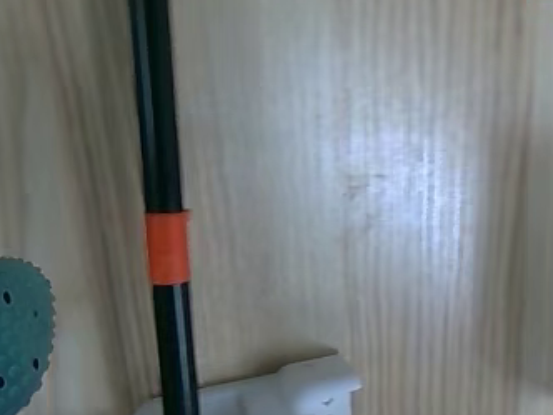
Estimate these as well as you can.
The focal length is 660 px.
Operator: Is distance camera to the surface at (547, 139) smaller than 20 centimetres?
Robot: no
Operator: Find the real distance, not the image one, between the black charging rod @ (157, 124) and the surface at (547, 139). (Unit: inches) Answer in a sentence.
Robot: The vector from the black charging rod @ (157, 124) to the surface at (547, 139) has a length of 5.9 inches.
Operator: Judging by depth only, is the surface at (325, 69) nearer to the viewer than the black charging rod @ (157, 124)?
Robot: no
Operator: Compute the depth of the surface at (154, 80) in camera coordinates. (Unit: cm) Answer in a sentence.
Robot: The range from the camera to the surface at (154, 80) is 18.8 centimetres.
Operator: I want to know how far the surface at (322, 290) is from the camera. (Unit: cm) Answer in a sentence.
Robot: From the viewpoint of this photo, the surface at (322, 290) is 23.8 centimetres away.
